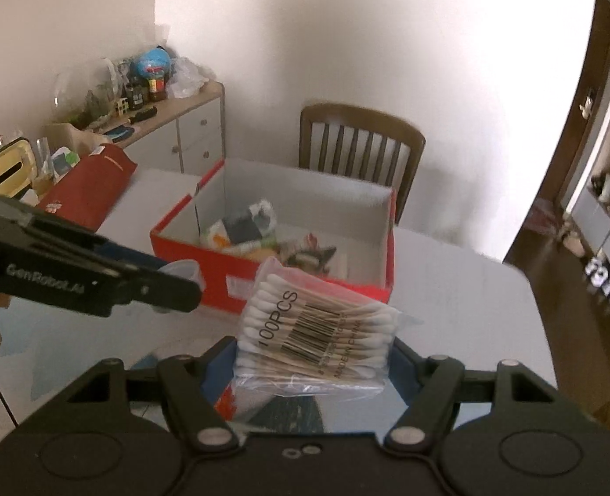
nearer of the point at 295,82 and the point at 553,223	the point at 295,82
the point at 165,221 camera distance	38.0 centimeters
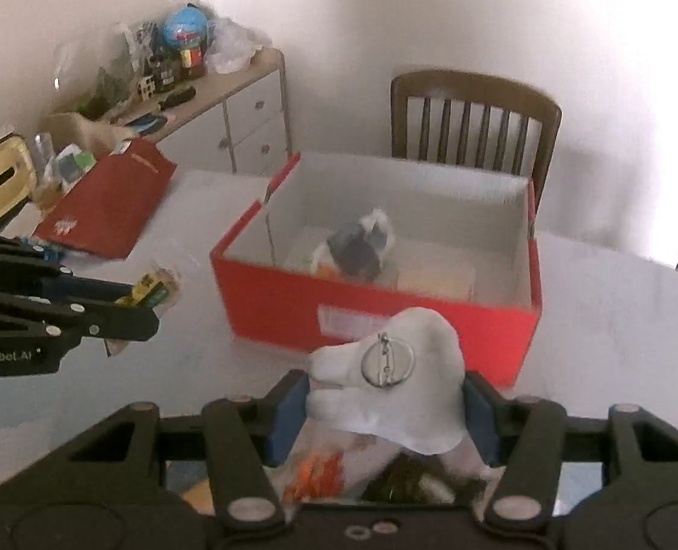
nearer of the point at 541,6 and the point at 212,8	the point at 541,6
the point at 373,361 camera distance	13.5 centimeters
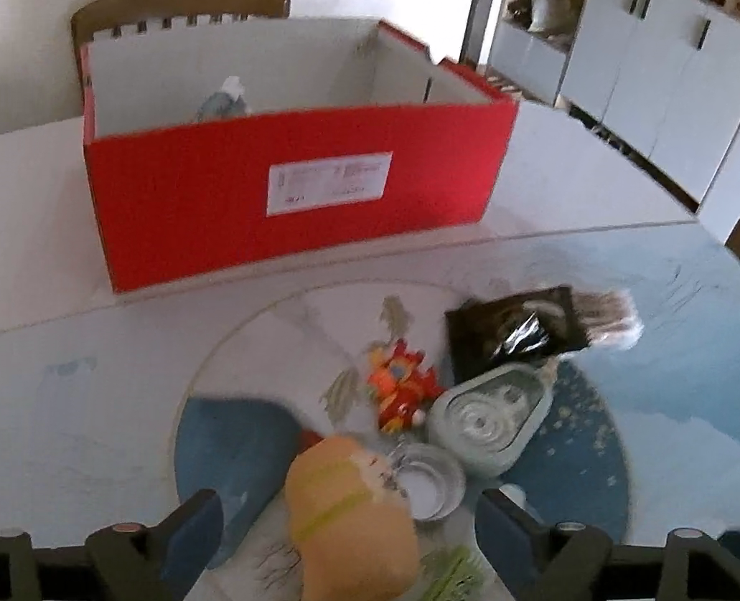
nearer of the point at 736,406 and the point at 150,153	the point at 150,153
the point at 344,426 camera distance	26.7 centimeters
